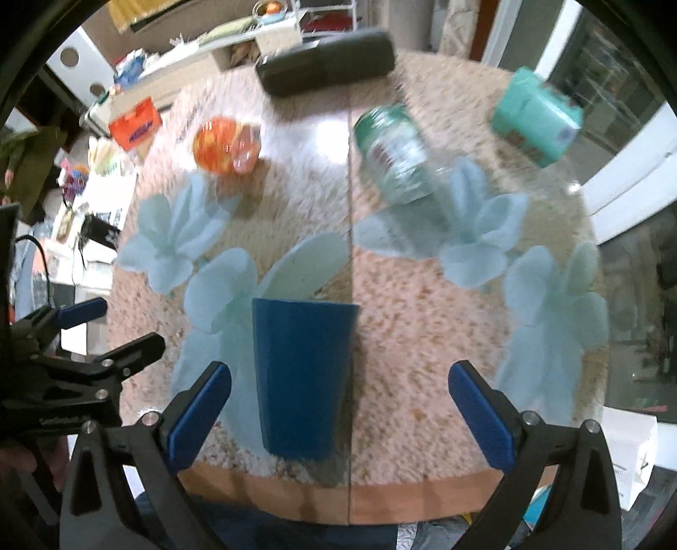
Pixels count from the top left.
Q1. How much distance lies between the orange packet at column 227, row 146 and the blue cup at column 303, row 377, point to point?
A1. about 0.214 m

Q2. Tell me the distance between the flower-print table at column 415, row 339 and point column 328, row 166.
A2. about 0.193 m

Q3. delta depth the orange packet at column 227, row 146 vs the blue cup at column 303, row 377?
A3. about 0.050 m

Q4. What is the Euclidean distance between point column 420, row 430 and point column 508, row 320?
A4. about 0.130 m

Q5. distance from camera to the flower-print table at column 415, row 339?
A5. about 0.214 m

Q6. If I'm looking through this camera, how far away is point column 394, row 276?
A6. about 0.226 m

